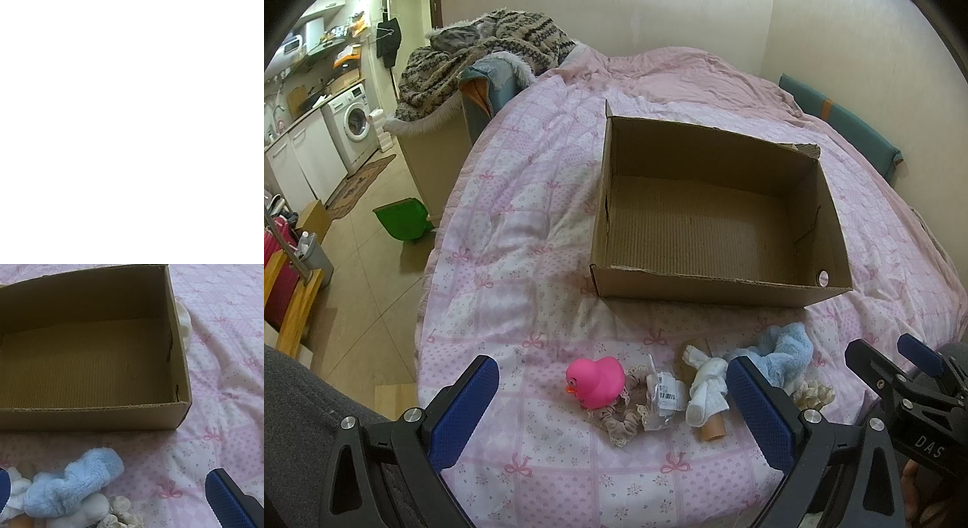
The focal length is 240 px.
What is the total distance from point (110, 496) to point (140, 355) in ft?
0.640

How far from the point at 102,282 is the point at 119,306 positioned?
0.174 feet

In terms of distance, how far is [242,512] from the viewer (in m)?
0.074

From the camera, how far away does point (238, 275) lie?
64.1cm

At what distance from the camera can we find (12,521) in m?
0.194

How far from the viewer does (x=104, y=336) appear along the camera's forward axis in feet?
1.142

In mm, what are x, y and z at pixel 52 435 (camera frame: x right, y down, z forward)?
(-99, 50, 282)

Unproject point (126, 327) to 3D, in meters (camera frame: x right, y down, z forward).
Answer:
(-0.008, -0.105, 0.351)

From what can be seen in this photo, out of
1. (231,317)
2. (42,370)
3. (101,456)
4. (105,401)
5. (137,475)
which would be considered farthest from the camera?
(231,317)

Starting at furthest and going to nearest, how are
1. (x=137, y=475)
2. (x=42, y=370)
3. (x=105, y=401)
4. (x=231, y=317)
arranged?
(x=231, y=317)
(x=42, y=370)
(x=105, y=401)
(x=137, y=475)

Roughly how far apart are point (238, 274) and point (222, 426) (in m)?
0.617

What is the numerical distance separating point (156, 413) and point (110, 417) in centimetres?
4.4

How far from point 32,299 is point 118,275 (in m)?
0.129

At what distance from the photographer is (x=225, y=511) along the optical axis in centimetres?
8.7

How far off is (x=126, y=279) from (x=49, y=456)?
24.3cm

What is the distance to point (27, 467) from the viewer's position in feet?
0.799

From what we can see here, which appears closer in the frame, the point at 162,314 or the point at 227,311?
the point at 162,314

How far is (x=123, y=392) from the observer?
0.310 metres

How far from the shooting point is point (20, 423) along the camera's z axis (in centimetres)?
25.0

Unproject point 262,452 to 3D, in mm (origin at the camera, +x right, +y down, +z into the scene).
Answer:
(154, 64, 242)

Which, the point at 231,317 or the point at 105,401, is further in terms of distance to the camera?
the point at 231,317

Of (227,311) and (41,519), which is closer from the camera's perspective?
(41,519)

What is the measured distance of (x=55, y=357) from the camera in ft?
1.118
